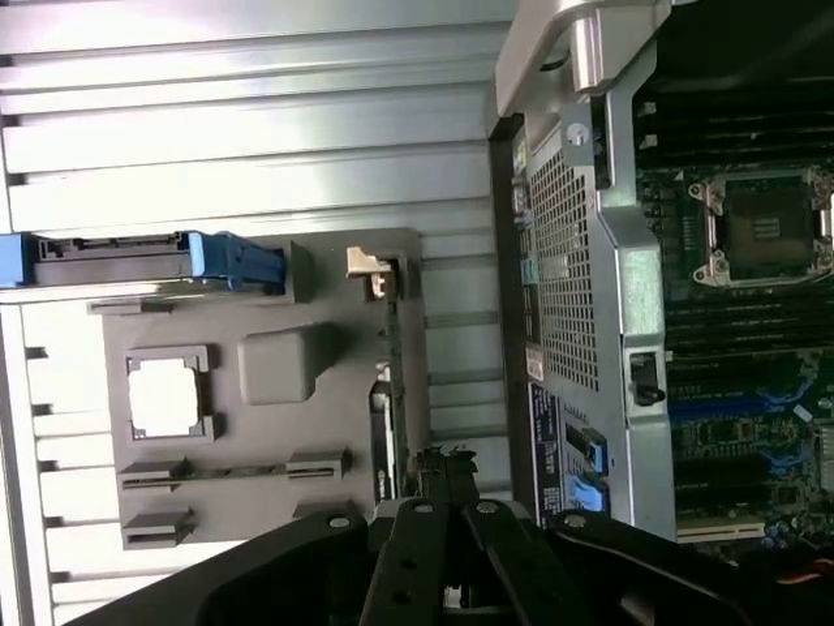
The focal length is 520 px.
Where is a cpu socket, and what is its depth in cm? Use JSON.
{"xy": [769, 228], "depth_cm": 33.6}
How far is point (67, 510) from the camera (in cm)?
36.2
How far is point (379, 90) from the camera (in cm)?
34.7
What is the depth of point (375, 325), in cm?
34.8
